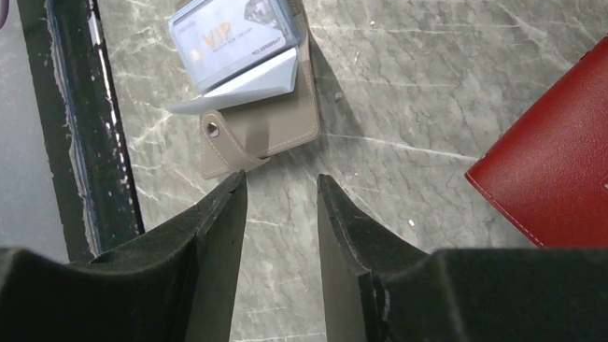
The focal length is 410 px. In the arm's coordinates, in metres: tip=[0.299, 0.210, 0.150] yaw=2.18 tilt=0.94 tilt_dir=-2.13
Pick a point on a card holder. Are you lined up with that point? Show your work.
Card holder: pixel (253, 130)
Spot straight below the gripper: (386, 155)
Gap right in the picture ≈ -0.086 m
Gap up in the picture ≈ 0.016 m
Picture right, in the arm's axes = (cos(yaw), sin(yaw)) = (cos(2.18), sin(2.18)) = (-0.572, 0.820)
Picture up, in the arm's axes = (-sin(yaw), cos(yaw)) = (-0.820, -0.572)
Move = gap right × picture right + gap up × picture up = -0.086 × (-0.572, 0.820) + 0.016 × (-0.820, -0.572) = (0.036, -0.080) m
New position = tip + move = (0.299, 0.210) + (0.036, -0.080) = (0.335, 0.130) m
Distance to move = √(0.036² + (-0.080)²) = 0.088 m
Lined up (within 0.02 m)? 0.088 ≥ 0.02, so no
